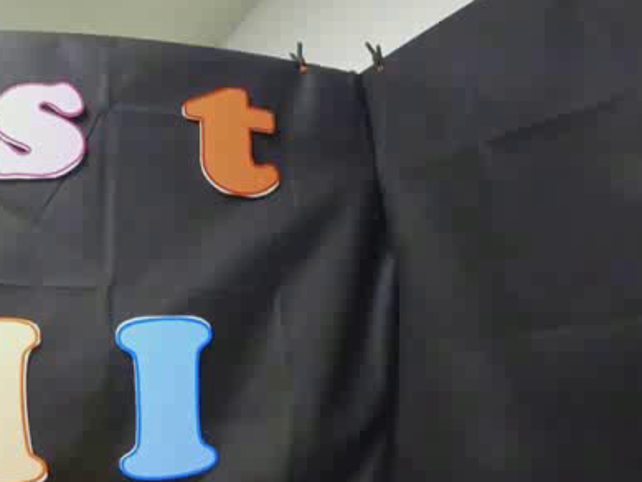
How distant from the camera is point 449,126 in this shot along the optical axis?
106.6 centimetres

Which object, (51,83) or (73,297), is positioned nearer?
(73,297)

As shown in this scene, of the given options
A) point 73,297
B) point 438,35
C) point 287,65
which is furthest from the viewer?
point 287,65

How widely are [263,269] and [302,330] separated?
0.15m

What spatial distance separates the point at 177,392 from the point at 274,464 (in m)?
0.23

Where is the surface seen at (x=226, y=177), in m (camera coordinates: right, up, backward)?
(-0.179, 0.141, -1.021)

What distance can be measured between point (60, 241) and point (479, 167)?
78.8 centimetres

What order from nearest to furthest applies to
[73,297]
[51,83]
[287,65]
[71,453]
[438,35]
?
[71,453], [73,297], [51,83], [438,35], [287,65]

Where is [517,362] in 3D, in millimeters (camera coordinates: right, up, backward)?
(351, -217, -851)

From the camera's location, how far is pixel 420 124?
113.1 centimetres

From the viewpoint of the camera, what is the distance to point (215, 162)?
1.02 m

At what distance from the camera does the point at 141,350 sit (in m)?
0.81

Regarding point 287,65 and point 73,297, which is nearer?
point 73,297

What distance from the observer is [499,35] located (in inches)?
38.55

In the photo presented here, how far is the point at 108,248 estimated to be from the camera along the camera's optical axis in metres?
0.85

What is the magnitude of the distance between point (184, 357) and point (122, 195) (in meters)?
0.35

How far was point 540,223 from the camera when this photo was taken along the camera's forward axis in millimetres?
870

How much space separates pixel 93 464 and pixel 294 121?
903 millimetres

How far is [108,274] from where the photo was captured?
0.84 meters

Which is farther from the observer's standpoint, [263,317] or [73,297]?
[263,317]

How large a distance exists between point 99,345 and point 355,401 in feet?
1.62

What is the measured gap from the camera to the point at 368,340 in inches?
40.71

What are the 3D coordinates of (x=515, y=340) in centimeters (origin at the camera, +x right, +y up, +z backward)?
(34.7, -17.8, -86.2)
